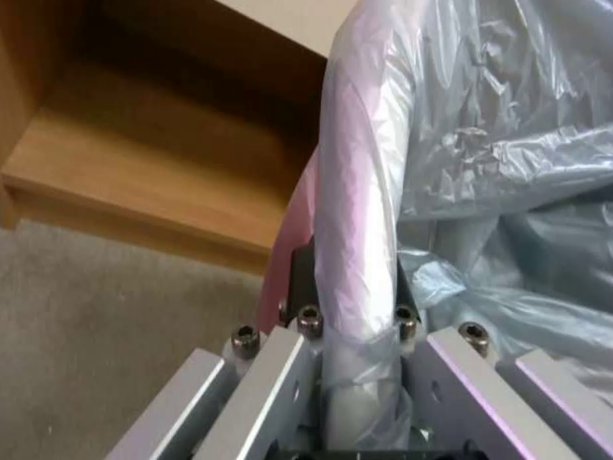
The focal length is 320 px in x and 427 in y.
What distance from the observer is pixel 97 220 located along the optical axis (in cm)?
37.8

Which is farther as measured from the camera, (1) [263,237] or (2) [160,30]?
(2) [160,30]

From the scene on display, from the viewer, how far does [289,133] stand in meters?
0.583

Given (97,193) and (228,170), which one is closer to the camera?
(97,193)

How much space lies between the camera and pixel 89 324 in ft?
1.182

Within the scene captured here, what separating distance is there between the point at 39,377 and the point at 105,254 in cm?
12.3

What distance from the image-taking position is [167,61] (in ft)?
1.756

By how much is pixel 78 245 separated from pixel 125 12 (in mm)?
299

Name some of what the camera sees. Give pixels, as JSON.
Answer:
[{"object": "garbage bag", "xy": [479, 146]}]

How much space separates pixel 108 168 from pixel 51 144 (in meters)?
0.060

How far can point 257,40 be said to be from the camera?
0.560 m

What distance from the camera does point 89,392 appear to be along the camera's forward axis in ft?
1.084

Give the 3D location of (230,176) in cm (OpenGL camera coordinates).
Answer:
(-11.0, 5.8, -46.9)

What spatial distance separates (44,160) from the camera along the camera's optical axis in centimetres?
35.5

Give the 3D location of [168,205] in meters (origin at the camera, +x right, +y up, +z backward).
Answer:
(-0.170, 0.022, -0.398)

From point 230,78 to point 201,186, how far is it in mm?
222

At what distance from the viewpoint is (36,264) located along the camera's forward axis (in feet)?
1.201
